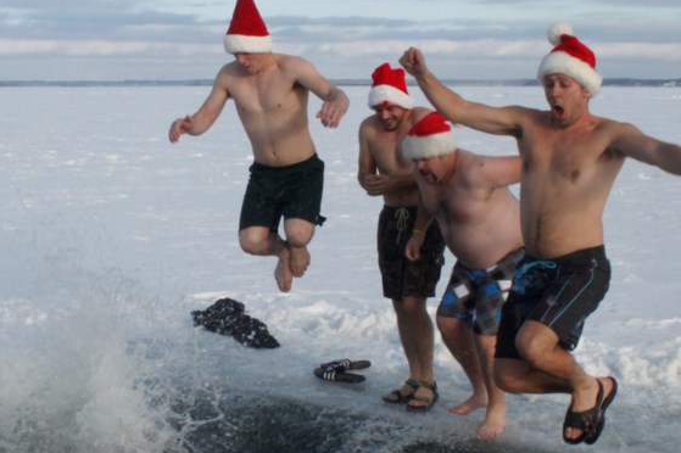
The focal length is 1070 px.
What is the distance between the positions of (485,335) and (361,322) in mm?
2100

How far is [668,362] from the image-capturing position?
21.3ft

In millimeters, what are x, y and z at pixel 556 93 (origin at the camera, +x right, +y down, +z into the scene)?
(912, -568, 4642)

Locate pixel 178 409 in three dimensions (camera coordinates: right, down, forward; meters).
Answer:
(-0.90, 1.02, 5.93)

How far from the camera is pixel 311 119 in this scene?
1267 inches

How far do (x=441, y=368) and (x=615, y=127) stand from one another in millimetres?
2624

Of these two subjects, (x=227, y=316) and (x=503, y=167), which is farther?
(x=227, y=316)

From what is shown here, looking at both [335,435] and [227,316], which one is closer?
[335,435]

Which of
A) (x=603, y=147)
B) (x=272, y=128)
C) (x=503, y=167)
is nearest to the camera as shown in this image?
(x=603, y=147)

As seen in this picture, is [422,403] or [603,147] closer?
[603,147]

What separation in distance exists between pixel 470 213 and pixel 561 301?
3.19ft

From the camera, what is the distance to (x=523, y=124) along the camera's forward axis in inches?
190

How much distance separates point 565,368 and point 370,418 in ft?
4.62

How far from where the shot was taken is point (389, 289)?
6.06 metres

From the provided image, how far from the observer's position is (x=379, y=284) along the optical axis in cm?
905

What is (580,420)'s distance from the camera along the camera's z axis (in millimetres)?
4623

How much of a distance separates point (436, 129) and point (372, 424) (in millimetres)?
1574

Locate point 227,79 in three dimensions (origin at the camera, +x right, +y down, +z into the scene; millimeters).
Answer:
(-692, -898, 6515)

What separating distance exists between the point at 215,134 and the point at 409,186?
25238 mm

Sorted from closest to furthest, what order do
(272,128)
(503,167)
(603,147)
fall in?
(603,147) → (503,167) → (272,128)

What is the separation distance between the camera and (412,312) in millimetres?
6034

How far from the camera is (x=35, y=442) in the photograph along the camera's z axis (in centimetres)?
535

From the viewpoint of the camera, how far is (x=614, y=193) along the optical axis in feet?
50.8
